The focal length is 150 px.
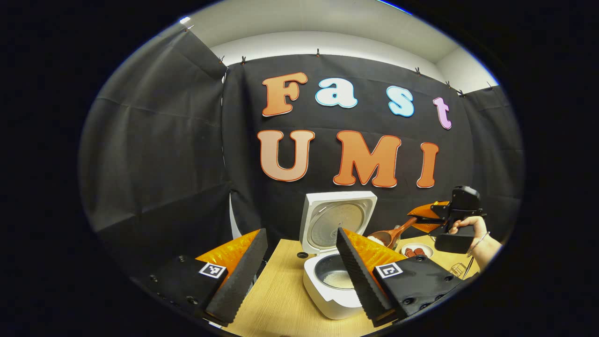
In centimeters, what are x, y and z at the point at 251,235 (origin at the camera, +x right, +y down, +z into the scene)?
(-4.8, 7.4, 12.9)

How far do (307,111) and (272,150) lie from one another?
31.8 centimetres

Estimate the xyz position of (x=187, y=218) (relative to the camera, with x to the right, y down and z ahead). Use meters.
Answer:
(-0.488, 0.246, 0.485)

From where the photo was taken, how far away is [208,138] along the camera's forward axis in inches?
27.75

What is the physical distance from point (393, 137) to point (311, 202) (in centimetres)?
64.7

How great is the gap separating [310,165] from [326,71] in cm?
67.6

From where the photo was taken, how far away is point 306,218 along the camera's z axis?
14.26 inches

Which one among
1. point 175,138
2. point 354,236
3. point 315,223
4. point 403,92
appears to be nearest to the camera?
point 354,236

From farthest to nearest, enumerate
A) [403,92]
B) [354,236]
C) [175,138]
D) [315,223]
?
[403,92] → [175,138] → [315,223] → [354,236]

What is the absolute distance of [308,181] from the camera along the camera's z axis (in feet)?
2.605

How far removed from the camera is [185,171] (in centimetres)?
51.6

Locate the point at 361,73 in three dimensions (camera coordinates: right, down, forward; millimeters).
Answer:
(386, -675, 686)

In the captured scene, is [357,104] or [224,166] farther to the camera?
[224,166]

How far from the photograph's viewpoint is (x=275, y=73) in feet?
2.561

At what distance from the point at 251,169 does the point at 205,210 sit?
0.395m

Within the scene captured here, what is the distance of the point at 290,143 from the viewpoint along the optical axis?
794mm

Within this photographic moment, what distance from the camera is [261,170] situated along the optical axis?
861mm

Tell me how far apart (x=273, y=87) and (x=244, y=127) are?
0.340 meters

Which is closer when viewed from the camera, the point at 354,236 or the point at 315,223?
the point at 354,236

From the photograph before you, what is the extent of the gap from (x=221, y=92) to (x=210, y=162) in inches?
22.67

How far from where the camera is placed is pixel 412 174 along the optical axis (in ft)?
2.197

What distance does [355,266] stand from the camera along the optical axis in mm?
82

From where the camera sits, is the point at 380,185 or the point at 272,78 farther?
the point at 272,78
